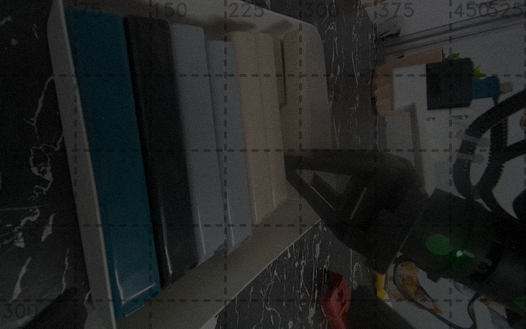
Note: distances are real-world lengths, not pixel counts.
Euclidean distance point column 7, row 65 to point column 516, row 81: 85.4 centimetres.
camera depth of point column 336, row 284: 41.1 centimetres.
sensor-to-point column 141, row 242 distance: 12.9 centimetres.
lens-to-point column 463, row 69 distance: 19.0 centimetres.
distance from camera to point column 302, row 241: 35.2 centimetres.
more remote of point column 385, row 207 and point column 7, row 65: Point column 385, row 207.
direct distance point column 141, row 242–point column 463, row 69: 21.4 centimetres.
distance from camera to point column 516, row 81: 65.9 centimetres.
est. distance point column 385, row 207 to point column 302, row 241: 15.5 centimetres.
